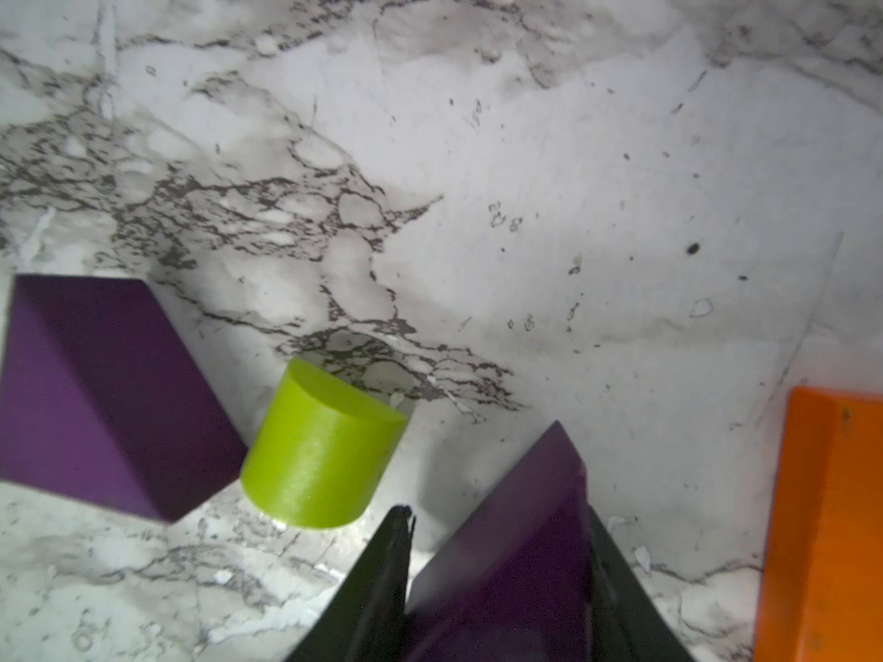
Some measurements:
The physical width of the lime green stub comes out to 3.2 centimetres.
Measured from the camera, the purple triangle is 7.5 centimetres away.
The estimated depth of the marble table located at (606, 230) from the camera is 10.0 centimetres.
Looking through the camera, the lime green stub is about 8.9 centimetres away.
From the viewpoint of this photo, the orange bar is 8.9 centimetres away.
